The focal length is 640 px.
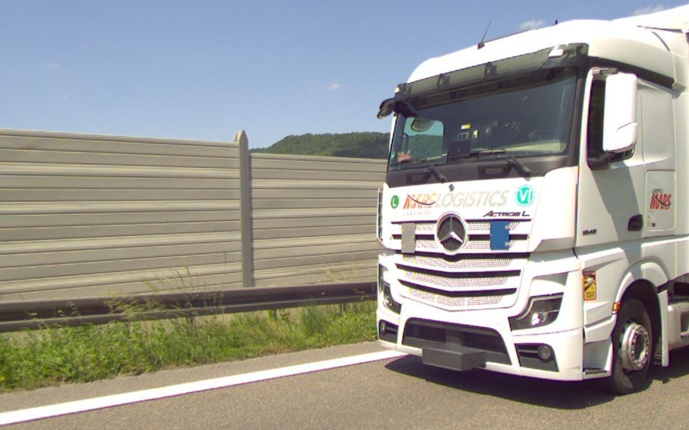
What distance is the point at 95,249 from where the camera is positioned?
892 centimetres

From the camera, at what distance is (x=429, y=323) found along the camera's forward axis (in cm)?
679

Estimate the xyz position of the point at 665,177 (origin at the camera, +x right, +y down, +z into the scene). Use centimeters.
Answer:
(327, -36, 667)

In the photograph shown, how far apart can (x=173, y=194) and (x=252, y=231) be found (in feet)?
5.14

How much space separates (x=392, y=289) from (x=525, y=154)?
222cm

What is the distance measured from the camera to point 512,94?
794 cm

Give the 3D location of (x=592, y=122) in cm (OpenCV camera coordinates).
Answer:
(218, -78, 573)

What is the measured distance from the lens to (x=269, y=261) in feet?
36.0

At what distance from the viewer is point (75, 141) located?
8775 mm

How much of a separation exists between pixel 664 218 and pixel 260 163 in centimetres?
636

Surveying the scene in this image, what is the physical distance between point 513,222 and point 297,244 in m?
5.93

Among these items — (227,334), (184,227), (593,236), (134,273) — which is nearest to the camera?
(593,236)

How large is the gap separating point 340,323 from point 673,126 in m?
4.72

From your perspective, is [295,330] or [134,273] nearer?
[295,330]

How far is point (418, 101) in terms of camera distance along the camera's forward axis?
7.44 meters

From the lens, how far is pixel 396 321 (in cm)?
721

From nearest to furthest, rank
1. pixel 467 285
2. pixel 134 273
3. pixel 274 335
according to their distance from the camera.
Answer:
1. pixel 467 285
2. pixel 274 335
3. pixel 134 273

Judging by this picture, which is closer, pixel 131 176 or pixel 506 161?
pixel 506 161

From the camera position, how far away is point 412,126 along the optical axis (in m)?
7.34

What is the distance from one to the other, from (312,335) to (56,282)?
3572 mm

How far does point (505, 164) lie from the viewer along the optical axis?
19.9 ft

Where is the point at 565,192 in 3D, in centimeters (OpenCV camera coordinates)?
(193, -18, 569)
